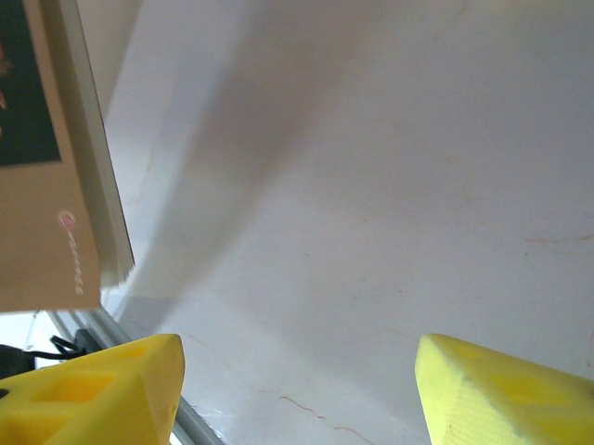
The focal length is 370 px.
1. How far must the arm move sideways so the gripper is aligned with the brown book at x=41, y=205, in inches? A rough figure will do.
I'd say 4 inches to the left.
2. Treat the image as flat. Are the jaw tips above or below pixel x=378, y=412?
The jaw tips appear above pixel x=378, y=412 in the image.
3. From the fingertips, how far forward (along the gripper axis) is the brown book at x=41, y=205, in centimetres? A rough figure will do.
Still 7 centimetres.
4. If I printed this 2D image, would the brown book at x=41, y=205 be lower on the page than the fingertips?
No.
